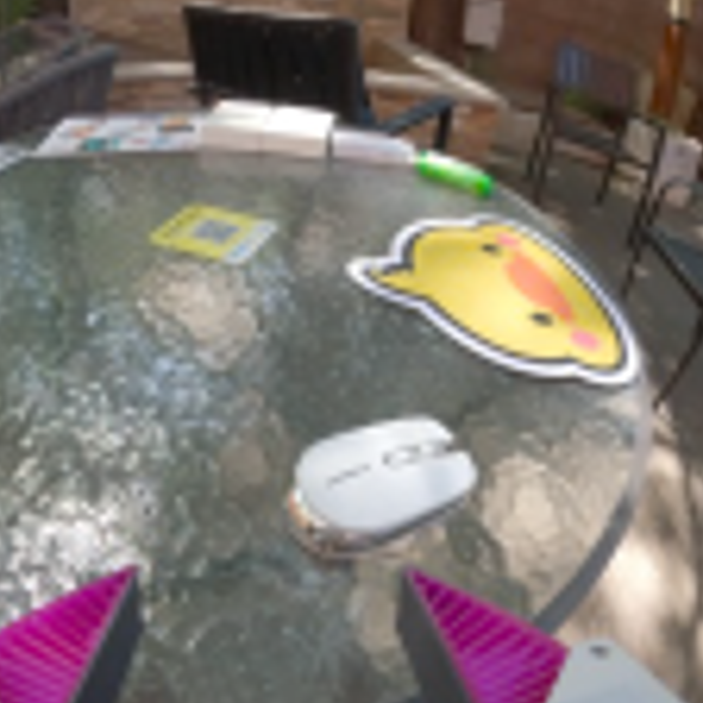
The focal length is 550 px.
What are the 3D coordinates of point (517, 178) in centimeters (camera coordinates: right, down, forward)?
(95.9, -96.4, 289.3)

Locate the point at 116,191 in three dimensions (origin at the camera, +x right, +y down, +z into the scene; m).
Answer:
(-0.229, -0.163, 0.496)

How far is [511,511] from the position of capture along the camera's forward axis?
279 millimetres

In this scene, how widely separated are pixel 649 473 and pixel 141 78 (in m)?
2.482

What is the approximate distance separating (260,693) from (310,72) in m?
1.125

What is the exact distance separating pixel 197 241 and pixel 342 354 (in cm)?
17.4

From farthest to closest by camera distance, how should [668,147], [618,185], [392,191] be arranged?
[618,185] > [668,147] > [392,191]

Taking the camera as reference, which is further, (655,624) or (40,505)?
(655,624)

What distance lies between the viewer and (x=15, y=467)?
24.3 centimetres

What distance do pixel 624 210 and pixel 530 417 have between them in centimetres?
312.2

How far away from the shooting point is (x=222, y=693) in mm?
183

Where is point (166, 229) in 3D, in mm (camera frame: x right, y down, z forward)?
(-157, -108, 448)

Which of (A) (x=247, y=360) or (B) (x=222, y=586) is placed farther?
(A) (x=247, y=360)

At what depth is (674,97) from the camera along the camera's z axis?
131.43 inches

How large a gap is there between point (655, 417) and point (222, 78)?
1.541 m

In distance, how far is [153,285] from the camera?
38.3 cm

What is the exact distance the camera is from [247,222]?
18.62 inches

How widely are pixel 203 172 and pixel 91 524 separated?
1.384 ft

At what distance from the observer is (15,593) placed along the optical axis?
0.631 ft

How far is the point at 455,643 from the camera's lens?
112 millimetres

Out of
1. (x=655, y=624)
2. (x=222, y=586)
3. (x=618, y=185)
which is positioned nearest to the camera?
(x=222, y=586)

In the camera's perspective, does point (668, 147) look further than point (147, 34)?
No

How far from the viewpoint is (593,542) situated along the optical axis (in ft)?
0.880
